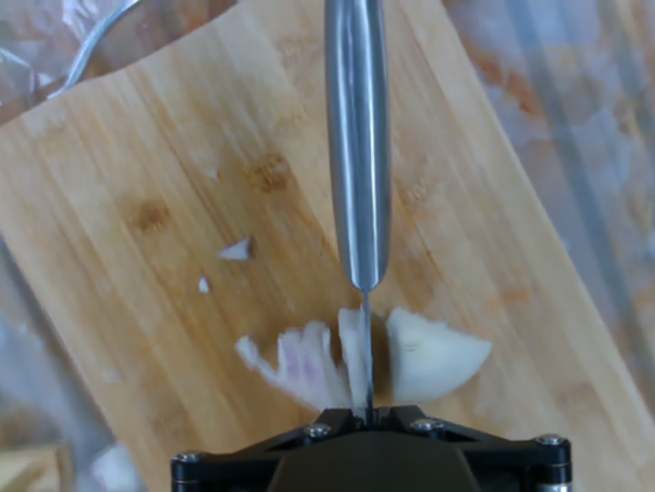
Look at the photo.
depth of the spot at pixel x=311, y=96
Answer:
29.2cm
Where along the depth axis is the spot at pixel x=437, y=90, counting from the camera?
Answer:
28.6cm
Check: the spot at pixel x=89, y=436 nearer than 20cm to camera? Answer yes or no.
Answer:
no
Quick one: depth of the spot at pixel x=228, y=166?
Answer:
29.8cm
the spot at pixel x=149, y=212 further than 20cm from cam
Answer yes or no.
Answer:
yes
